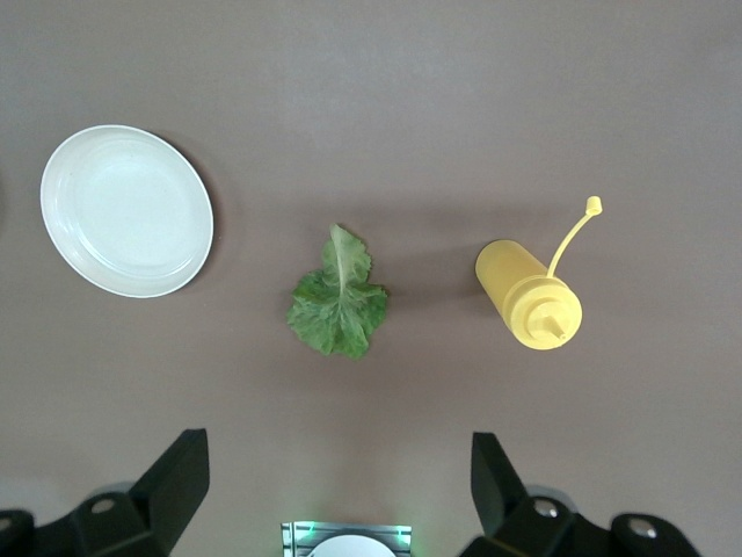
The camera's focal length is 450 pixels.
If each half of the frame held a separate inventory, which half's inventory, left or right, would be missing the yellow bottle seen at 539,308?
[1] right
[2] left
Answer: 2
Sweeping the leaf seen at 336,312 away from the yellow bottle seen at 539,308 means moving it which way in the image, left or right?
[1] right
[2] left
Answer: 2
In a camera frame with z pointing forward, is the z-offset from the yellow bottle seen at 539,308 to the leaf seen at 336,312 negative or positive?
[1] positive
[2] negative
Answer: 1
